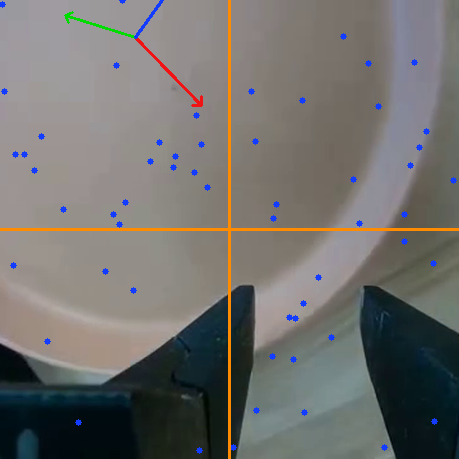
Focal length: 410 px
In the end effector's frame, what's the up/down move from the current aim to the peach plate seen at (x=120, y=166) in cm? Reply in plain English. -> 3.0 cm up relative to the gripper axis.
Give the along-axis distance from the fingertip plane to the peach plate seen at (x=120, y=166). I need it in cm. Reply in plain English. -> It's 3.7 cm.
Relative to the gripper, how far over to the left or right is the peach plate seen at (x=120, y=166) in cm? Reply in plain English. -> 6.1 cm left, more or less.
